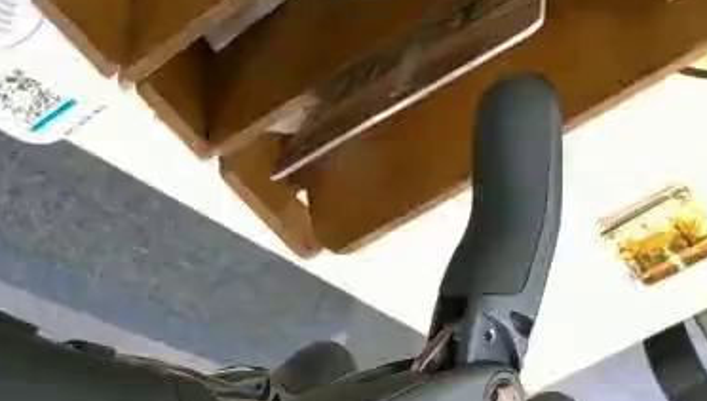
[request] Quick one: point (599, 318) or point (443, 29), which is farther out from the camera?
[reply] Point (599, 318)
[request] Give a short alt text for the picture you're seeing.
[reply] Dark robot gripper beside brown boxes on a white table
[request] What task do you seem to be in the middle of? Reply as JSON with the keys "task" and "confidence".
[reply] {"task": "handling or sorting flat items in or around brown boxes", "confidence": "low"}
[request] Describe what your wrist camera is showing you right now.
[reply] Brown cardboard-like boxes or dividers stand on a bright white surface, with a thin, pale-edged panel tucked among them. A dark grey gripper finger reaches up in front of them, and a small picture in yellow and orange tones lies on the white surface to the right. At the left there is a white item with a printed code and a blue stripe, above a speckled grey area.
